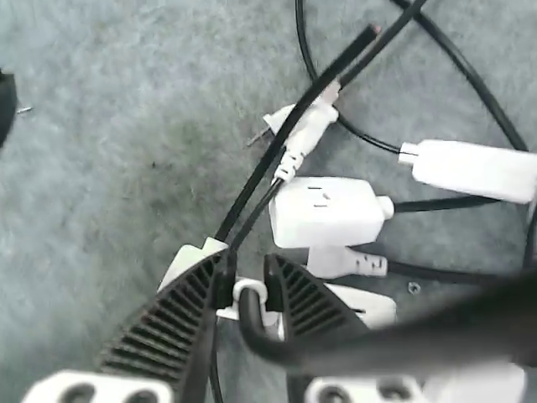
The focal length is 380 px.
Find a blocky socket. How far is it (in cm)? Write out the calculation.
Location: (326, 212)
Endpoints: (329, 177), (332, 245)
Size in pixels = sqrt((332 - 329)^2 + (245 - 177)^2) = 68 px
Real size ≈ 3.3 cm
Depth = focal length * real size / size in pixels = 380 * 3.3 / 68 = 18.4 cm
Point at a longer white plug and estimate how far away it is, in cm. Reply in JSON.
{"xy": [471, 168], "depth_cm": 17.1}
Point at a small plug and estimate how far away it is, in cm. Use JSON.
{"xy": [301, 130], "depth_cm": 18.6}
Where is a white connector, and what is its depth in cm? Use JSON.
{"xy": [250, 284], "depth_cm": 11.7}
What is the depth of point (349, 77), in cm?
21.2
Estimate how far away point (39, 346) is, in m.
0.194
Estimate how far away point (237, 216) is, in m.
0.203
